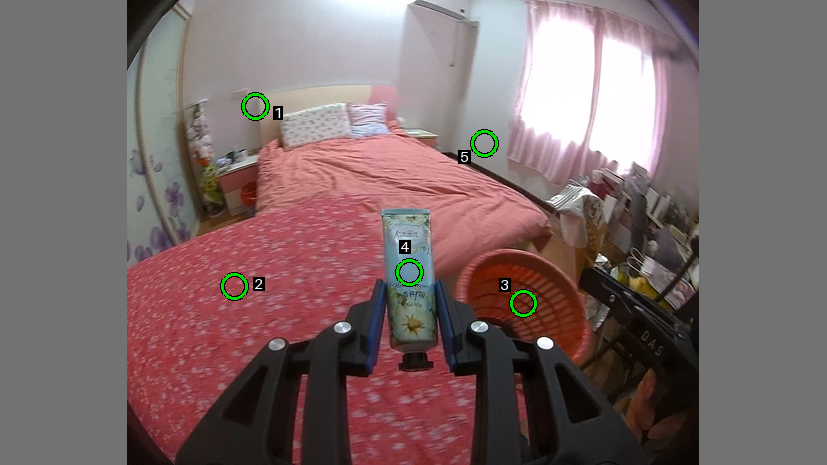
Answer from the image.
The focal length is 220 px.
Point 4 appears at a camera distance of 0.1m.
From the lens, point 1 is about 1.4m away.
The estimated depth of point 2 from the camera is 0.3m.
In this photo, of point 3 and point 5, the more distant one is point 5.
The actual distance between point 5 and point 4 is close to 2.9m.
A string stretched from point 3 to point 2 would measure 0.6m.
